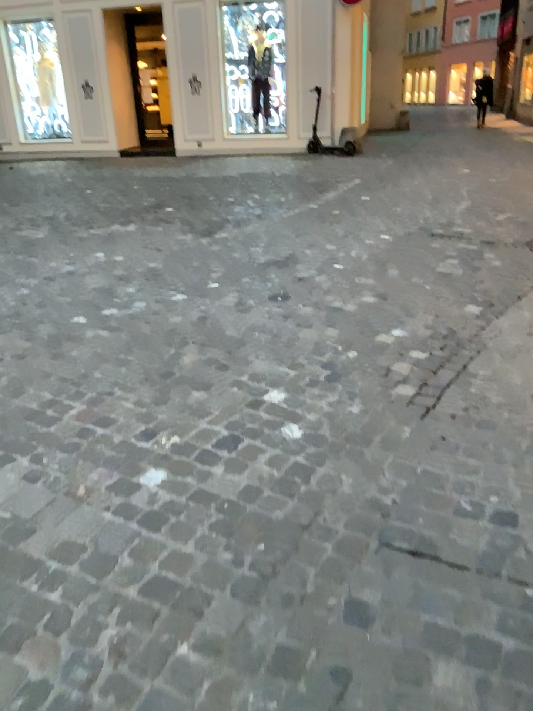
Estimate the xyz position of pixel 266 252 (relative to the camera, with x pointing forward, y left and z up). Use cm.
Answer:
(478, -1, 77)

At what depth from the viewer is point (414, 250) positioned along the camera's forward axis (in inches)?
187

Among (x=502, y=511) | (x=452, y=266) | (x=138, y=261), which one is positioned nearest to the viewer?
(x=502, y=511)

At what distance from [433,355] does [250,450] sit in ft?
3.98

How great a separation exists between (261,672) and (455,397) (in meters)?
1.55

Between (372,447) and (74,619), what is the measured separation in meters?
1.20

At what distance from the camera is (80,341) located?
10.7 ft

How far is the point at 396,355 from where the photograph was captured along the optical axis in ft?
9.77

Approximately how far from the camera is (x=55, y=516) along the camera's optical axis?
190 cm

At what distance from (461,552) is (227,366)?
4.86 feet

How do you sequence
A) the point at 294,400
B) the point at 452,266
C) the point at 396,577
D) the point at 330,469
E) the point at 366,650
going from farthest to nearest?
the point at 452,266 → the point at 294,400 → the point at 330,469 → the point at 396,577 → the point at 366,650

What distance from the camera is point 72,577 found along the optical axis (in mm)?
1666

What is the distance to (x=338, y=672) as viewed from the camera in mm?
1374

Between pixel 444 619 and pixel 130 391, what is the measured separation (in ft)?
5.44

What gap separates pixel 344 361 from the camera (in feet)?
9.60

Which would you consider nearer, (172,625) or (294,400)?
(172,625)

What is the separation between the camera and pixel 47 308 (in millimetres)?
3875

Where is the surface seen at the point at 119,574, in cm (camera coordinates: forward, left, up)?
(167, 41, -64)

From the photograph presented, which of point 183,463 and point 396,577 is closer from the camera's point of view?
point 396,577

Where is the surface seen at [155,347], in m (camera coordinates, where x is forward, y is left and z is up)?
(3.12, 0.58, 0.00)

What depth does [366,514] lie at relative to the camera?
1.89 m

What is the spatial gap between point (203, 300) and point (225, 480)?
6.31ft
